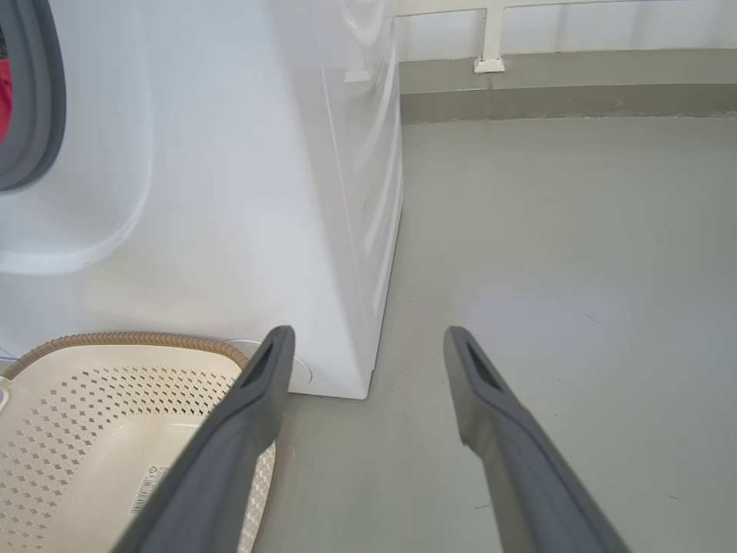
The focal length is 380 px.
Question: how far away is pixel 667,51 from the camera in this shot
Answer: Approximately 101 cm.

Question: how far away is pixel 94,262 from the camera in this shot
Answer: Approximately 33 cm.

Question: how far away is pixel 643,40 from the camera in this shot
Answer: Approximately 104 cm.

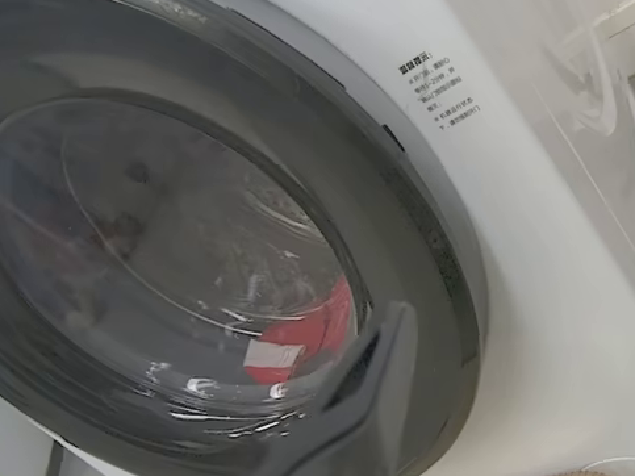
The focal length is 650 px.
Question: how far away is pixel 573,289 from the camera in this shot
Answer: Approximately 44 cm.

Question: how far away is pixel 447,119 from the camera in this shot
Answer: Approximately 40 cm.

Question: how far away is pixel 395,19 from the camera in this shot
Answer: Approximately 38 cm.

